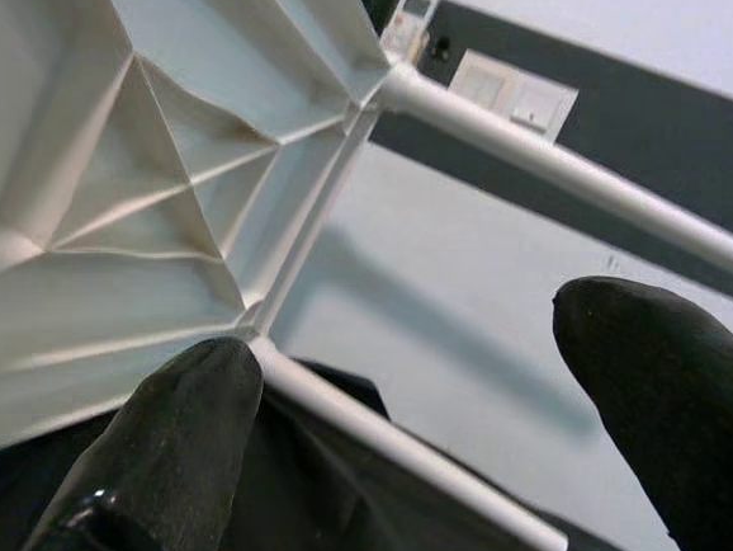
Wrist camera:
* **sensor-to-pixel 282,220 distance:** 44.9 cm
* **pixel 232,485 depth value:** 8.6 cm
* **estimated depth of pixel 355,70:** 39.0 cm
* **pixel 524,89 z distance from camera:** 66.5 cm
